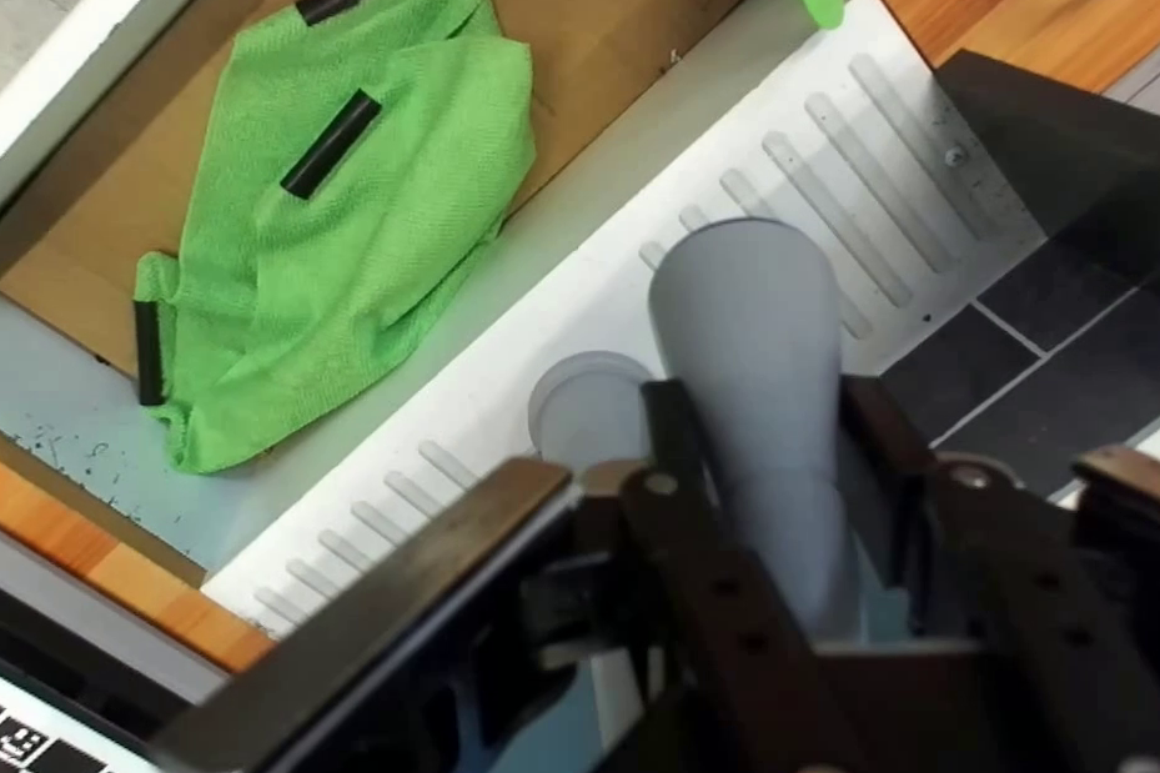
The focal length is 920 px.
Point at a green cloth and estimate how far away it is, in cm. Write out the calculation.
Pixel: (310, 282)
Opposite edges: (201, 157), (469, 274)
Size in pixels = √((469 - 201)² + (274 - 157)²) = 292 px
Real size ≈ 11.3 cm
Depth = focal length × real size / size in pixels = 920 × 11.3 / 292 = 35.6 cm
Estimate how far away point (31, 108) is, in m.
0.285
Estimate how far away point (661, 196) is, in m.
0.308
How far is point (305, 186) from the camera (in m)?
0.355
